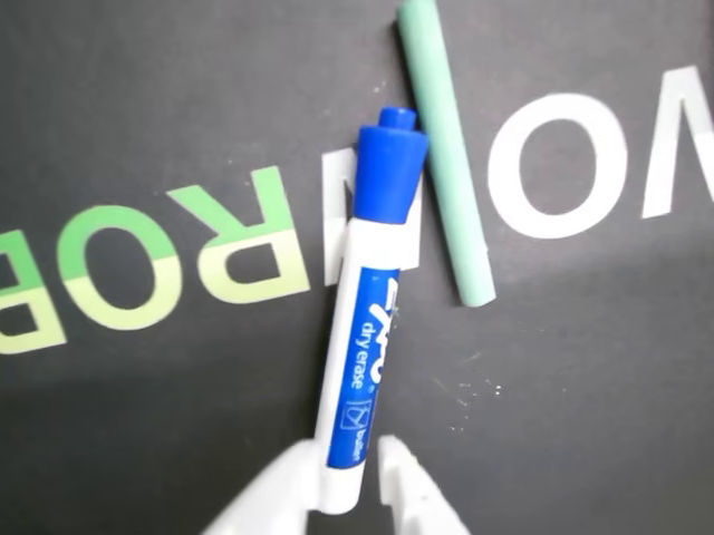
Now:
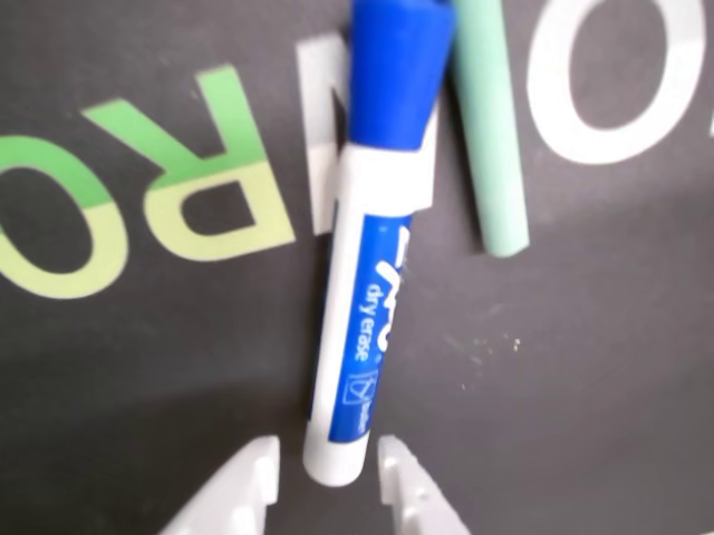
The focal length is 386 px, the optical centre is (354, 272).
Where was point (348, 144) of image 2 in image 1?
[353, 218]
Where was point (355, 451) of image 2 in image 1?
[352, 479]
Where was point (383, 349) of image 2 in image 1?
[376, 381]
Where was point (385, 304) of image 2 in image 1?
[377, 340]
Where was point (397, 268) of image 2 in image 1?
[387, 310]
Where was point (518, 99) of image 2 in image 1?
[481, 191]
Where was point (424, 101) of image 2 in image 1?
[407, 191]
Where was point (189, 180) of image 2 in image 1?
[234, 241]
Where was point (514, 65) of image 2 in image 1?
[476, 167]
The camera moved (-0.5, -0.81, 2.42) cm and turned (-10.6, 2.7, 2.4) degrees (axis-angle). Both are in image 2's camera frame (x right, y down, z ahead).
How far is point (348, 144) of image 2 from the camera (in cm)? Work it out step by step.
Same point in image 1: (353, 218)
Lens distortion: small
With the camera's turn undone = (353, 218) rotated by (10.6, -2.7, -2.4) degrees = (330, 143)
Parallax in x = 330 − 348 = -18 px
Pixels from centre = 330 − 354 = -24 px
Depth = (focal length × move right − pixels from centre × move ahead) ÷ parallax = (386 × (-0.5) − (-24) × 2.42) ÷ (-18) = (-193 − (-58.08)) ÷ (-18) = -134.92 ÷ (-18) = 7.5 cm
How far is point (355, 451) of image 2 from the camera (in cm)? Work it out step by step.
Same point in image 1: (352, 479)
Lens distortion: small
With the camera's turn undone = (352, 479) rotated by (10.6, -2.7, -2.4) degrees = (341, 395)
Parallax in y = 395 − 451 = -56 px
Pixels from centre = 395 − 272 = 123 px
Depth = (focal length × move down − pixels from centre × move ahead) ÷ parallax = (386 × (-0.81) − 123 × 2.42) ÷ (-56) = (-312.66 − 297.66) ÷ (-56) = -610.32 ÷ (-56) = 10.9 cm
